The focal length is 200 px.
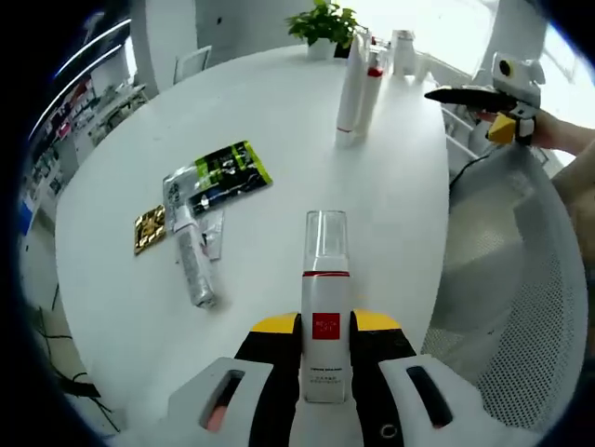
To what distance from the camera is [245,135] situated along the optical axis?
306mm

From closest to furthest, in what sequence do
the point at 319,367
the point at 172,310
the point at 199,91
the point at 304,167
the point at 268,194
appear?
1. the point at 319,367
2. the point at 172,310
3. the point at 268,194
4. the point at 304,167
5. the point at 199,91

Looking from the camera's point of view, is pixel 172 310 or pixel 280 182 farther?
pixel 280 182

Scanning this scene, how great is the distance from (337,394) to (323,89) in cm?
59.4

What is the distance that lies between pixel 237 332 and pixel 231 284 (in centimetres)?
5.0

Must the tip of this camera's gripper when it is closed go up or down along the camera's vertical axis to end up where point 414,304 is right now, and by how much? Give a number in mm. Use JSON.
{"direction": "down", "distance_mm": 30}

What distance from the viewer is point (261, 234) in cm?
21.2

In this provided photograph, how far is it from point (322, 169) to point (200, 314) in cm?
23.8

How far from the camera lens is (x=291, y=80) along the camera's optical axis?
18.87 inches

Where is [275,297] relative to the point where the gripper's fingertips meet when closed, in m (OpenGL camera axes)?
(-0.037, -0.015, -0.054)

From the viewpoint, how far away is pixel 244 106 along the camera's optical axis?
0.371 meters

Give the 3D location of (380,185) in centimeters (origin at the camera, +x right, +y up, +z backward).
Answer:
(8.9, 6.0, -26.2)

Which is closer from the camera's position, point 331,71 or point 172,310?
point 172,310

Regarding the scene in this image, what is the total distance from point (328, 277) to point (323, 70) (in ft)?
2.572

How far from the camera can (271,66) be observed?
0.598 meters

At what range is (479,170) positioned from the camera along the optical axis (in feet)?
0.770

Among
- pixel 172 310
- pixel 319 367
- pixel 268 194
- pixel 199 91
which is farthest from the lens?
pixel 199 91

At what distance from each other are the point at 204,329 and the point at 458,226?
13.60 inches

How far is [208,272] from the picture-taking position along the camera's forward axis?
0.536 ft

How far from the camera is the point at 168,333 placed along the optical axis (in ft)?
0.466

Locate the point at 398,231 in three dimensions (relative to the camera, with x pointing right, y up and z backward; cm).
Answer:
(9.8, -0.3, -22.5)

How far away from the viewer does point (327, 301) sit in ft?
0.342

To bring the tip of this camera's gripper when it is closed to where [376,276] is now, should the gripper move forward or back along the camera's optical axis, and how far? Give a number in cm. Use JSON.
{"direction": "forward", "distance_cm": 7.1}

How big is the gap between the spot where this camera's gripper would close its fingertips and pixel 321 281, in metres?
0.027

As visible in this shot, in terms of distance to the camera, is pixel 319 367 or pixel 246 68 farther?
pixel 246 68

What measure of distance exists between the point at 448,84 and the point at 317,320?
2345 mm

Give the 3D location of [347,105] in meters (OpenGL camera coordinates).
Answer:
(0.041, 0.169, -0.231)
